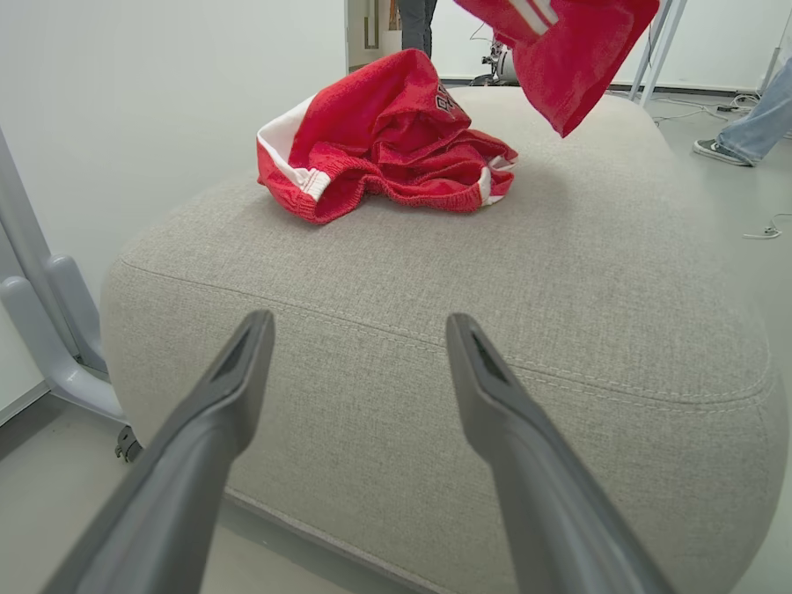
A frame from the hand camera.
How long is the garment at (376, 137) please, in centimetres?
17.9

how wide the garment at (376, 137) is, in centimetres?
10.8

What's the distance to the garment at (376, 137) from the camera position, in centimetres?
38.2

